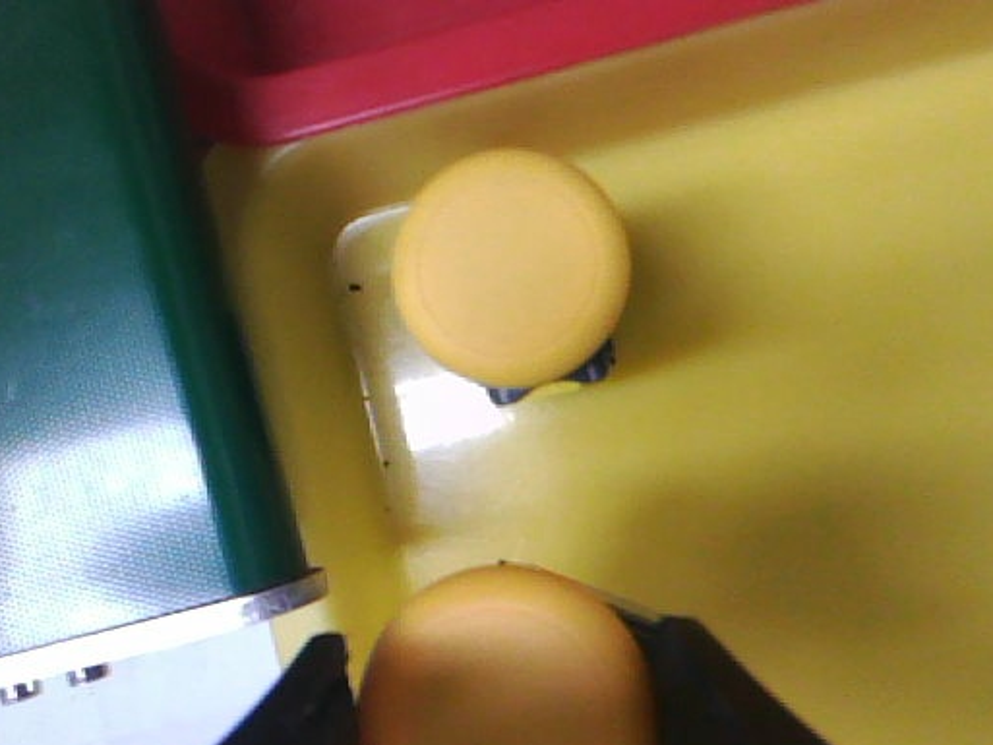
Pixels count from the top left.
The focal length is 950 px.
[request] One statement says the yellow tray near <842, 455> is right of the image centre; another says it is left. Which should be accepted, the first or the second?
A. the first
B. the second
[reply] A. the first
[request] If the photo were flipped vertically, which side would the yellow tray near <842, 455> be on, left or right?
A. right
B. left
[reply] A. right
